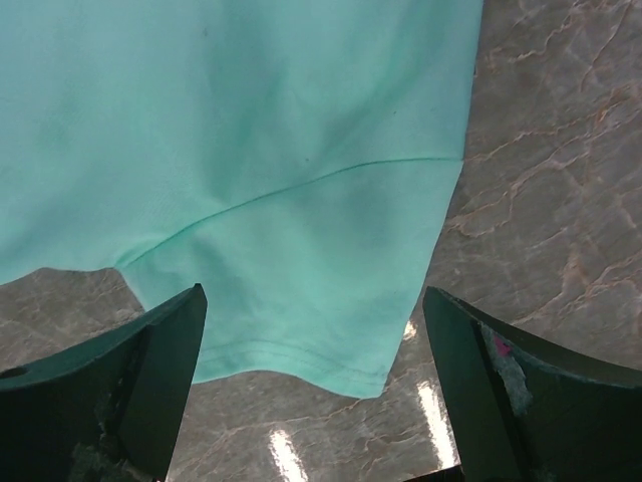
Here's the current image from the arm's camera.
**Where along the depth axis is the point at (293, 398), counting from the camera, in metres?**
0.232 m

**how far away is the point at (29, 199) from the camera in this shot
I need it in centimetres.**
19.2 cm

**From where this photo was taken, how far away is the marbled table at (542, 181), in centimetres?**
20.6 cm

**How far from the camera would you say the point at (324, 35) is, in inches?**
7.2 in

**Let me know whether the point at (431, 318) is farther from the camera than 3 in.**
yes

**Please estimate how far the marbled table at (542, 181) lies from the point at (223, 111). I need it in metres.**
0.168 m

